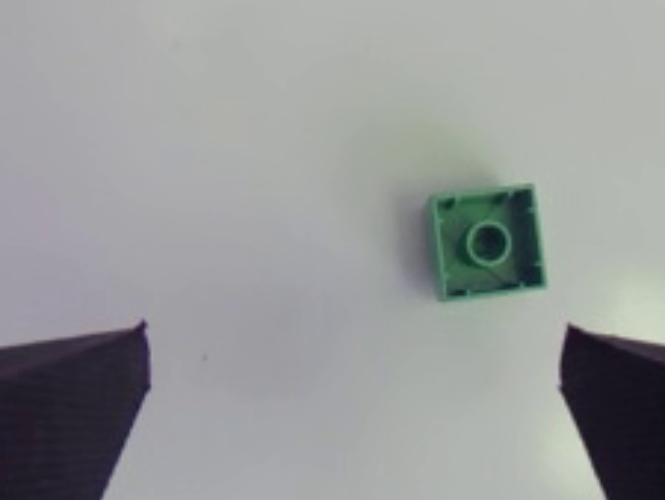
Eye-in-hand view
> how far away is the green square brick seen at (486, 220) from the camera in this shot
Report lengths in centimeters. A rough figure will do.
21
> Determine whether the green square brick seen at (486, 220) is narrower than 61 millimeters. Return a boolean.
True
